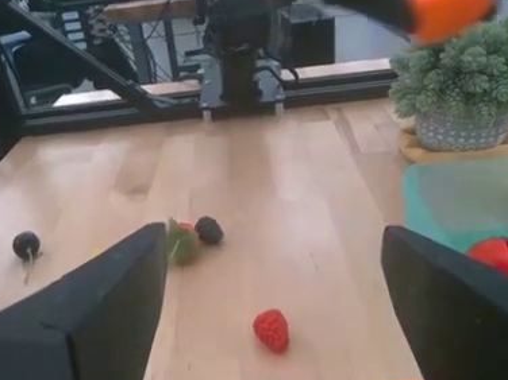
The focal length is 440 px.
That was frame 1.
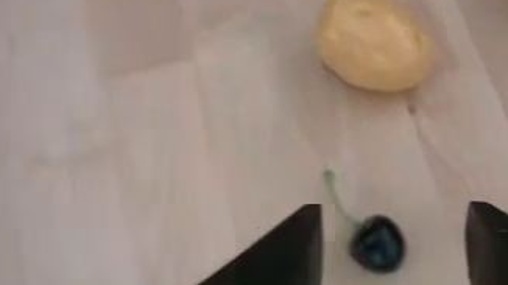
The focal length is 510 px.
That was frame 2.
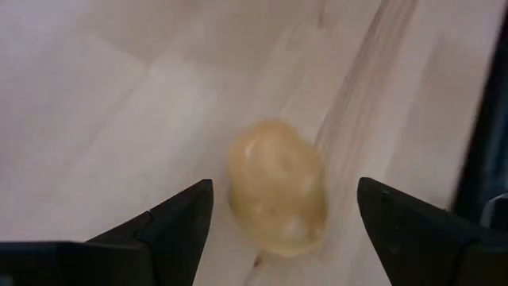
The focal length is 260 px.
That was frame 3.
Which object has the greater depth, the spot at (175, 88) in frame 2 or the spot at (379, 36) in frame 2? the spot at (175, 88) in frame 2
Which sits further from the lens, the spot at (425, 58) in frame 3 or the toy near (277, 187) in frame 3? the spot at (425, 58) in frame 3
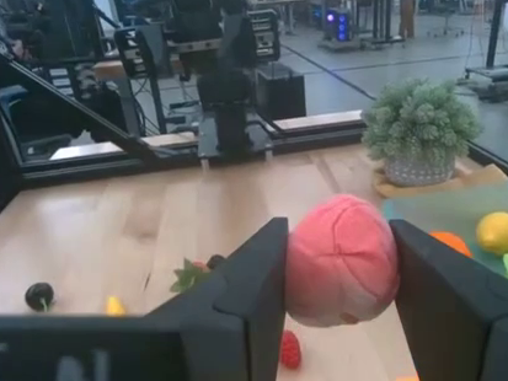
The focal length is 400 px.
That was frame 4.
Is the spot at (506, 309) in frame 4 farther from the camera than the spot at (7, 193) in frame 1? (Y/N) N
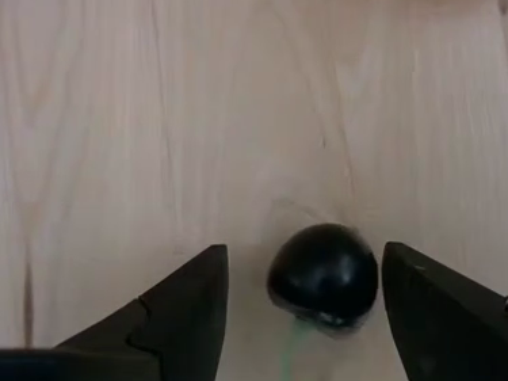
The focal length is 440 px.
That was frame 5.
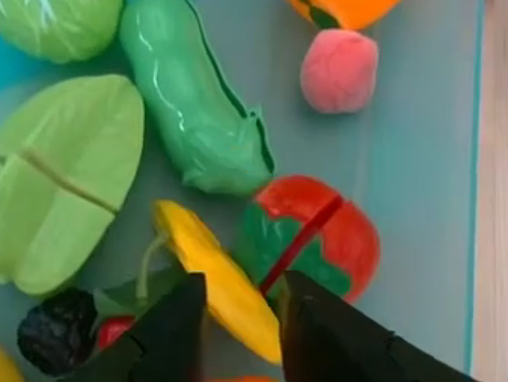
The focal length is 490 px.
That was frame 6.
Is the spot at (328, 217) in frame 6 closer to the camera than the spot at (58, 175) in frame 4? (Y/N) Y
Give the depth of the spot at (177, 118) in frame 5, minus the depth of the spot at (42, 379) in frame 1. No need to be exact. 7 centimetres
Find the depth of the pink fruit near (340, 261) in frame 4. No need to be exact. ~9 centimetres
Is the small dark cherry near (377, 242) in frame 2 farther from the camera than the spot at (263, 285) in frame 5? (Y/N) Y
